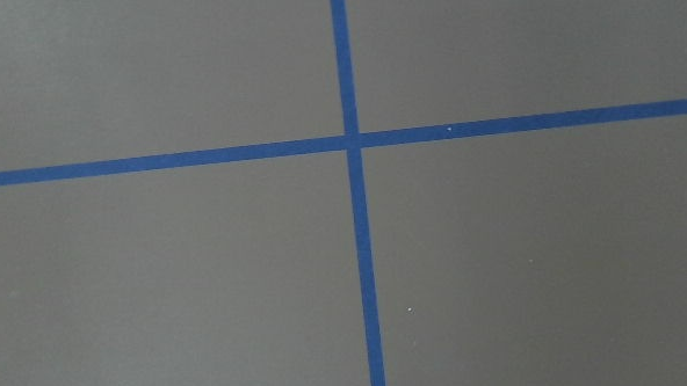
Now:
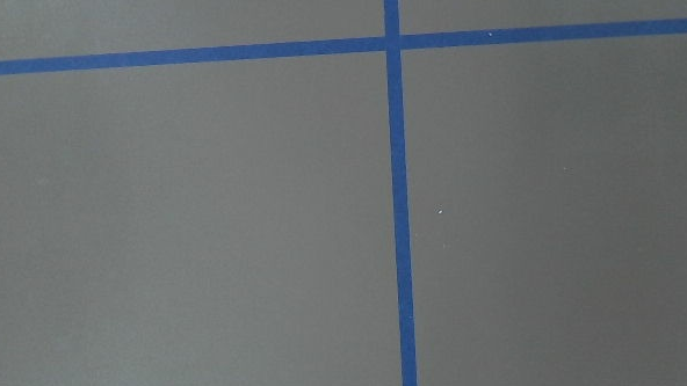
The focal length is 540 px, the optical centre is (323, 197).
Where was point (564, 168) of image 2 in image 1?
[531, 260]
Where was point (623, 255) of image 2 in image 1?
[596, 345]
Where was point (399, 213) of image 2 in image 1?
[369, 312]
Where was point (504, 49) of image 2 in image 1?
[464, 143]
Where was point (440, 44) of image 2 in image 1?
[400, 141]
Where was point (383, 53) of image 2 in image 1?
[344, 152]
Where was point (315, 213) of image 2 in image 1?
[284, 315]
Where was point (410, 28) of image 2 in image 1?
[369, 126]
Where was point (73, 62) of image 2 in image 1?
[37, 174]
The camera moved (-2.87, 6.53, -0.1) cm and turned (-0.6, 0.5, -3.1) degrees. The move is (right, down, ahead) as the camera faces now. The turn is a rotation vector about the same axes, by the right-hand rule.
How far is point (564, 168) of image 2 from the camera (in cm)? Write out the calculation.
In image 1: (531, 260)
Lens distortion: small
Without the rotation = (531, 260) rotated by (0.6, -0.5, 3.1) degrees = (522, 265)
Disparity in y = 265 - 168 = 97 px
Pixels from centre = 265 - 197 = 68 px
Depth = (focal length · move down - pixels from centre · move ahead) / disparity = (540 · 6.53 - 68 · (-0.1)) / 97 = (3526.2 - (-6.8)) / 97 = 3533 / 97 = 36.4 cm
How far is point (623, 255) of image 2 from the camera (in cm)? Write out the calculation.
In image 1: (596, 345)
Lens distortion: small
Without the rotation = (596, 345) rotated by (0.6, -0.5, 3.1) degrees = (581, 353)
Disparity in y = 353 - 255 = 98 px
Pixels from centre = 353 - 197 = 156 px
Depth = (focal length · move down - pixels from centre · move ahead) / disparity = (540 · 6.53 - 156 · (-0.1)) / 98 = (3526.2 - (-15.6)) / 98 = 3541.8 / 98 = 36.1 cm
